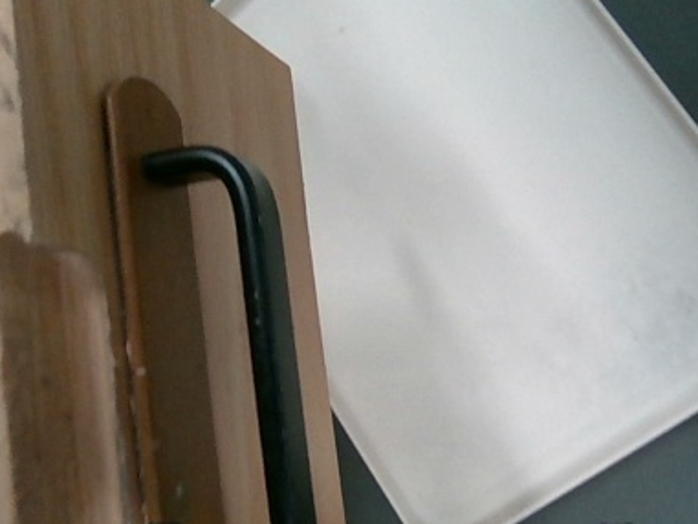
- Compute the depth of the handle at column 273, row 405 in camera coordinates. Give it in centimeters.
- About 16.1 centimeters.
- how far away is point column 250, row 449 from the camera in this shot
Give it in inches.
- About 8.0 inches.
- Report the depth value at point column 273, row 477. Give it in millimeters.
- About 158 millimeters.
